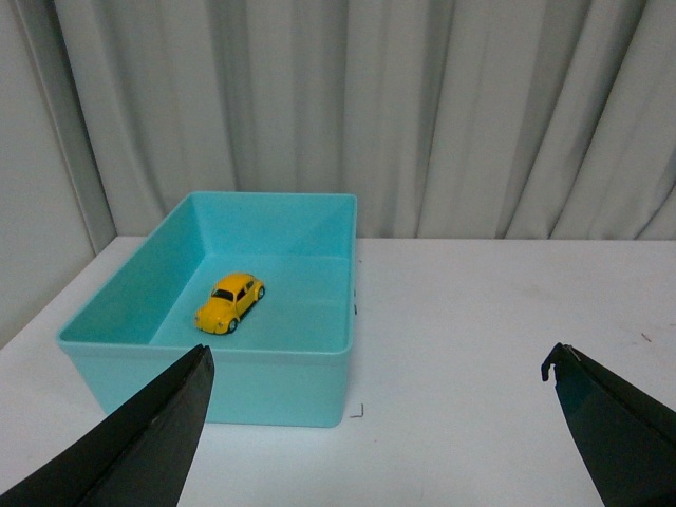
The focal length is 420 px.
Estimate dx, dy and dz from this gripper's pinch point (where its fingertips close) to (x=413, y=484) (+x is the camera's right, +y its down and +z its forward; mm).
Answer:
(53, 162, 240)

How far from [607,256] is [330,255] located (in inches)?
17.47

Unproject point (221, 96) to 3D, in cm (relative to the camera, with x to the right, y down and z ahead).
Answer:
(-15.6, -21.8, 56.2)

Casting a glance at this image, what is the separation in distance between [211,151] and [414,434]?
0.451 metres

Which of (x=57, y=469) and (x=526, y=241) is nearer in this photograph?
(x=57, y=469)

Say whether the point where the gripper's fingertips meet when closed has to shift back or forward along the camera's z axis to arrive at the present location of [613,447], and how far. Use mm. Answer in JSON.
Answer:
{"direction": "back", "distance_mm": 21}

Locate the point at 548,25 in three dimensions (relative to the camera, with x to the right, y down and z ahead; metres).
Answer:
(0.265, -0.293, 0.525)

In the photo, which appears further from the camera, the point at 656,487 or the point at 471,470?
the point at 471,470

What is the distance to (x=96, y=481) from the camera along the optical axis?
0.061m

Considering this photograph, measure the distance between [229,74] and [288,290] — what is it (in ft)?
0.987

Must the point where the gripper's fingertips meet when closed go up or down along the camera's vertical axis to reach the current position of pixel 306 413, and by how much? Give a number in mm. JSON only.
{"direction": "down", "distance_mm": 116}

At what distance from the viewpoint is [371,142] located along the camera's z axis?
587mm

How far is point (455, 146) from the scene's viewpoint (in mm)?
589

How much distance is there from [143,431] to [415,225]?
0.614 meters

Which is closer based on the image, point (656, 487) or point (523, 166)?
point (656, 487)

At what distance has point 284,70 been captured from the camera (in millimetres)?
545

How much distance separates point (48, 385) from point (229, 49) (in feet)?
1.471

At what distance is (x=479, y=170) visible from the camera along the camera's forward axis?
609 mm

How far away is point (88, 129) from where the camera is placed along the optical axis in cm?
58.1

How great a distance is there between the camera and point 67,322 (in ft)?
1.134

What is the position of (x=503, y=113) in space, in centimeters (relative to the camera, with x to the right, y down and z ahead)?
(22.5, -19.8, 57.0)

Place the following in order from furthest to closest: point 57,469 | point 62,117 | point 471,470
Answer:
point 62,117 → point 471,470 → point 57,469

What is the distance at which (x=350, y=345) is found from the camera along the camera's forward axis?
330mm

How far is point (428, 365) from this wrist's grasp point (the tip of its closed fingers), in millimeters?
373

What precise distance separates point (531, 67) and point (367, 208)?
286 mm

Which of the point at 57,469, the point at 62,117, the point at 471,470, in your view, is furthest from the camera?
the point at 62,117

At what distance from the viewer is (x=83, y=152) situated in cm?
59.4
